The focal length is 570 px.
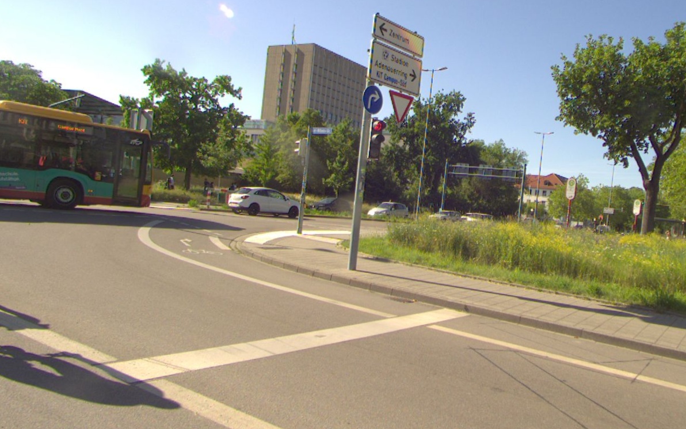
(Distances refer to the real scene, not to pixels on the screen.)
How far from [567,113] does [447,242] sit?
1389 cm

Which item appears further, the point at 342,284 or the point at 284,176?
the point at 284,176

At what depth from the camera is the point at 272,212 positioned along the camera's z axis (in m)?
30.2

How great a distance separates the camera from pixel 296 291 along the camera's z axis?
385 inches

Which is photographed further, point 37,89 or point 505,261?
point 37,89

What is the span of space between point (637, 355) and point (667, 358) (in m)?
0.47

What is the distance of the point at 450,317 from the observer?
8824 mm

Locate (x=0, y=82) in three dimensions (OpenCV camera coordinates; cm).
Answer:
(-2318, -871, 4244)

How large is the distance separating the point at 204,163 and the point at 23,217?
1228 inches

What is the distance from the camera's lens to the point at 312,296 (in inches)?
371

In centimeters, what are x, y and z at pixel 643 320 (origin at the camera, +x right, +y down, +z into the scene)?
(524, 179, 934)

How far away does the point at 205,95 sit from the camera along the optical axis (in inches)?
2287

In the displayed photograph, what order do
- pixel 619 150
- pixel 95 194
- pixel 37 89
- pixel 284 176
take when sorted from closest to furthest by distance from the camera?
pixel 95 194 < pixel 619 150 < pixel 37 89 < pixel 284 176

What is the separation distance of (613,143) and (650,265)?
14.0 metres

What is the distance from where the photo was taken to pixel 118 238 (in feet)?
47.5

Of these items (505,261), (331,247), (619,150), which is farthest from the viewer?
(619,150)

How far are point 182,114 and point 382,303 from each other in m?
46.7

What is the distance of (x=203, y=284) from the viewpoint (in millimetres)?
9458

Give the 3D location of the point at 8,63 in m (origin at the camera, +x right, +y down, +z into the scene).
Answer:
(-23.88, -10.47, 44.63)

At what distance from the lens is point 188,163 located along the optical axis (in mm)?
52624

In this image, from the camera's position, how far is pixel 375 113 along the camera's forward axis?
40.0 ft

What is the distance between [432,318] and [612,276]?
20.0 feet

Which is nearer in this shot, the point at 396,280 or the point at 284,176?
the point at 396,280
